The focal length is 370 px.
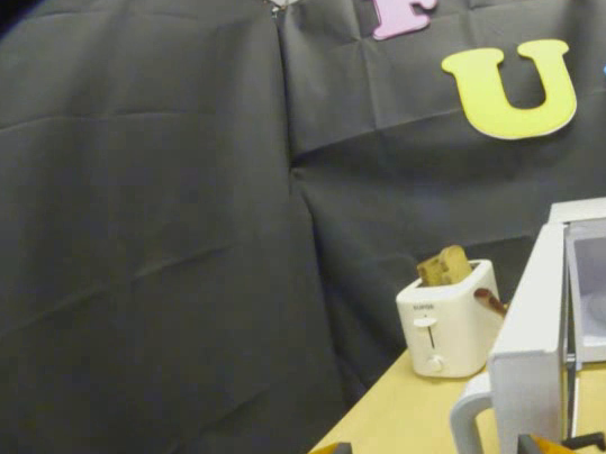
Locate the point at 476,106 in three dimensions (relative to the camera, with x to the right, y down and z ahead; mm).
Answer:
(405, -372, 802)

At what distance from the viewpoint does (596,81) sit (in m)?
0.635

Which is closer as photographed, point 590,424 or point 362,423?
point 590,424

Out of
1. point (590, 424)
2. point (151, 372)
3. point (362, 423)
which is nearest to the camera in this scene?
point (590, 424)

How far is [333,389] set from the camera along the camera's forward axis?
927 millimetres

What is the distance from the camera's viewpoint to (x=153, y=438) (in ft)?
2.044

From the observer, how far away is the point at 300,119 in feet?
3.398

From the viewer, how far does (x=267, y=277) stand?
90.0 cm

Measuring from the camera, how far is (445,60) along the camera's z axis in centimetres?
85.1

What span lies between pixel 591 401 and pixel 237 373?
735mm

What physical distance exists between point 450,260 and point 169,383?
654mm

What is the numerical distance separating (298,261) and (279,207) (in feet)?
0.561

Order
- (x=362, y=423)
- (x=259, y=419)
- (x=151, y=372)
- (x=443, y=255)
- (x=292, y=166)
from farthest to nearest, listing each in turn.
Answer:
(x=292, y=166) → (x=259, y=419) → (x=151, y=372) → (x=443, y=255) → (x=362, y=423)

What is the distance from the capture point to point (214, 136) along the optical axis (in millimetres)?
889

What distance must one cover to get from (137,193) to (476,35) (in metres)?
0.969

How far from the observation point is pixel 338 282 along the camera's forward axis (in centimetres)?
99.2

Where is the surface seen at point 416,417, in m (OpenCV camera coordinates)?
(0.150, 0.316, 0.438)

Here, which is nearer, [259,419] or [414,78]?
[259,419]

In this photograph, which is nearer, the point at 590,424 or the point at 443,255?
the point at 590,424

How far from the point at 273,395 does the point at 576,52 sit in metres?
1.304

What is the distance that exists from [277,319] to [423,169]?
0.565 metres

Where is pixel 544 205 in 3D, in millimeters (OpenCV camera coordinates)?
(552, -81, 704)

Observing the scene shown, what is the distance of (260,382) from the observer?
31.93 inches
